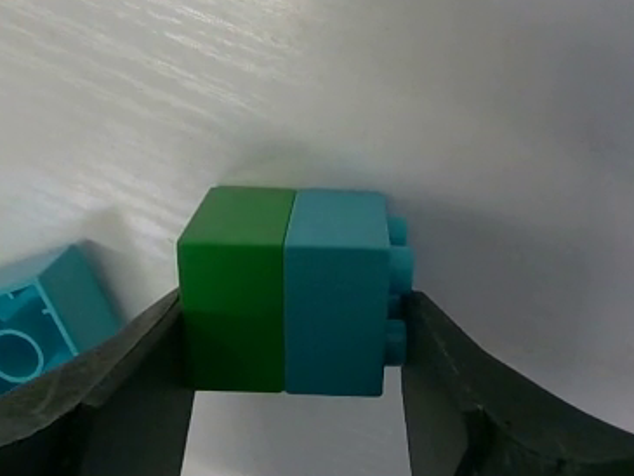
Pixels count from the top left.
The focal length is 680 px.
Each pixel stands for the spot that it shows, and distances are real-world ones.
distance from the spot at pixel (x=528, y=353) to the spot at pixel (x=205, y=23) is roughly 10.4 centimetres
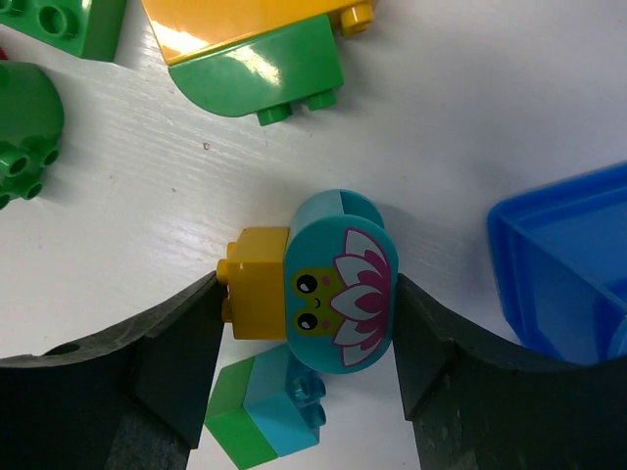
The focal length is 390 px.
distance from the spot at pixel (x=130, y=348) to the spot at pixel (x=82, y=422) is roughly 1.7 centimetres
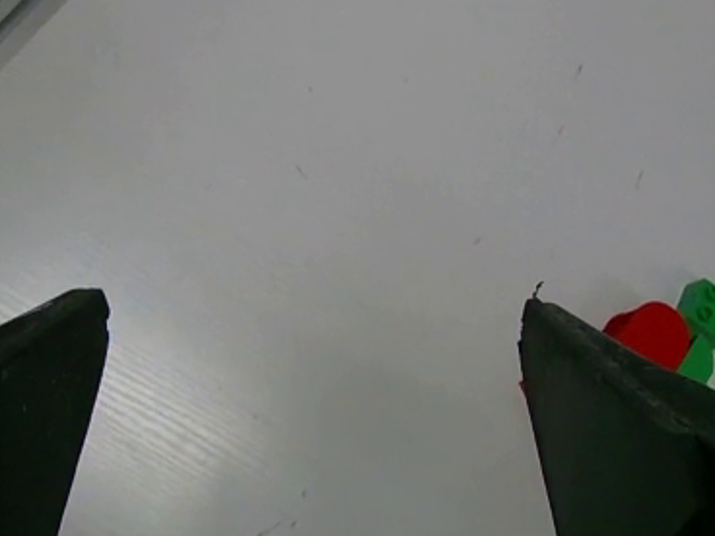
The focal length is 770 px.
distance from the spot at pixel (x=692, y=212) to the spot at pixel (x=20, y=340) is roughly 49.8 centimetres
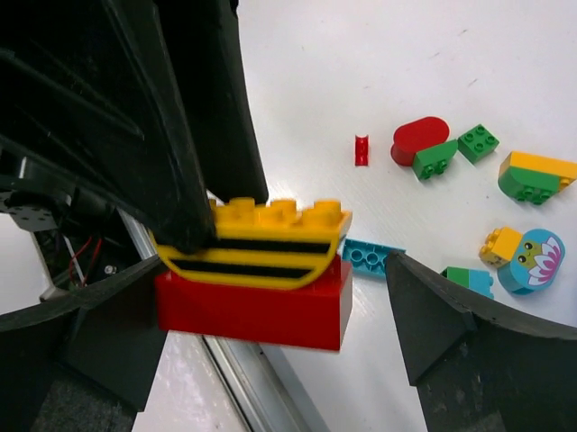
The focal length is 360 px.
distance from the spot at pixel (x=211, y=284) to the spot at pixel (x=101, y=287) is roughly 3.1 centimetres
